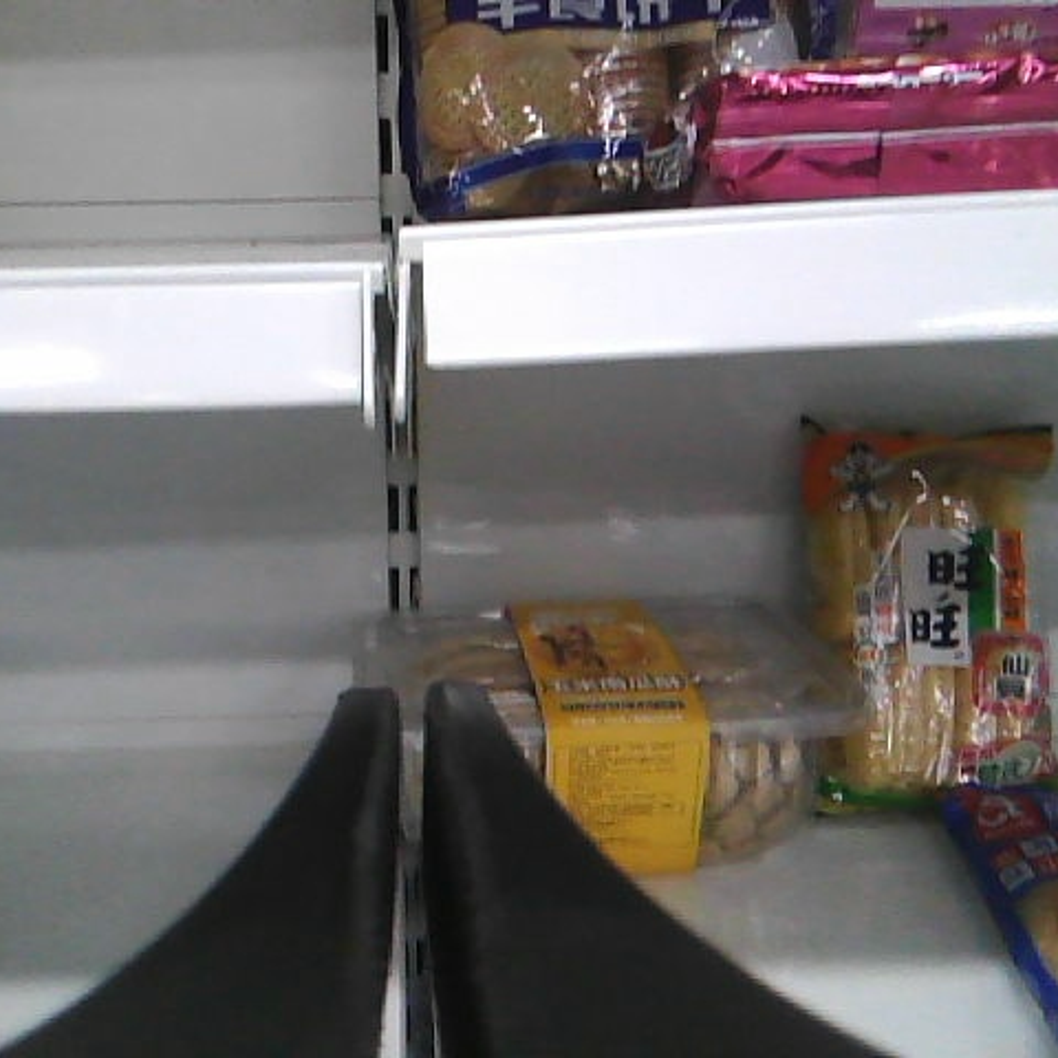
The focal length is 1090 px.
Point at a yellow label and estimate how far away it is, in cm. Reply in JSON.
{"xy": [622, 706], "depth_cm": 50.1}
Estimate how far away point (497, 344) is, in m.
0.246
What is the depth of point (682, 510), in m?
0.636
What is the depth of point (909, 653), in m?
0.574
